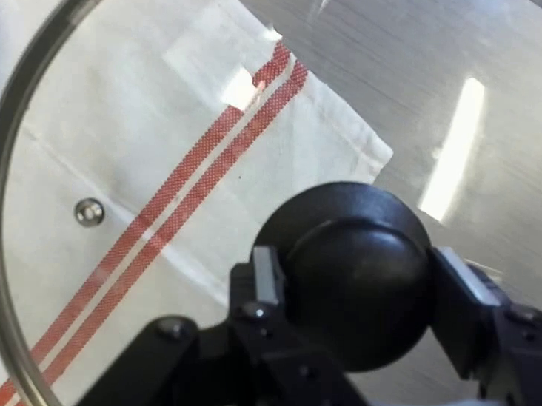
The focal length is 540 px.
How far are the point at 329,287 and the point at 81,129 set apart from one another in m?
0.21

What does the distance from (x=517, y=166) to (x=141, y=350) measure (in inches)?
10.82

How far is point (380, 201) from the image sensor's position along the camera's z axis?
0.547ft

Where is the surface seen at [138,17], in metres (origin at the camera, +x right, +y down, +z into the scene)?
(-0.073, -0.102, 0.300)

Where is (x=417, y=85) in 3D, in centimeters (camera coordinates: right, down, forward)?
(8.1, -6.6, 30.9)

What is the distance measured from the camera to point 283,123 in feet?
1.02

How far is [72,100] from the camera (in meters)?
0.31

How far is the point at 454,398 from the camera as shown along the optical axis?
347 millimetres

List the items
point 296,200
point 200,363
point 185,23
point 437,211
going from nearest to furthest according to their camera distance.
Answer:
1. point 200,363
2. point 296,200
3. point 185,23
4. point 437,211

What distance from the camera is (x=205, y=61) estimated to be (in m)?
0.30

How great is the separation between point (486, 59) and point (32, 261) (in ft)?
0.95

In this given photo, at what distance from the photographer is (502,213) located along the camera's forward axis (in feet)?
1.06

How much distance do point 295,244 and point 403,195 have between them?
0.590ft

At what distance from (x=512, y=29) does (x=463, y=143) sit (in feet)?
0.21

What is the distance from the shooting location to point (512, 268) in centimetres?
33.1

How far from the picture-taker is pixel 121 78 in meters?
0.31

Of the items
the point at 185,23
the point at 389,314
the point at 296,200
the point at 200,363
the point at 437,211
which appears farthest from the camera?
the point at 437,211

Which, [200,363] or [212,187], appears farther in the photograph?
[212,187]

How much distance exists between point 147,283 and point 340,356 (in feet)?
0.66

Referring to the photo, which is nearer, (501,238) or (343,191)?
(343,191)

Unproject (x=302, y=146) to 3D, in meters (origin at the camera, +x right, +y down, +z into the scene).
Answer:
(0.018, -0.032, 0.314)

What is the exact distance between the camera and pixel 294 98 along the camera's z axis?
309 mm
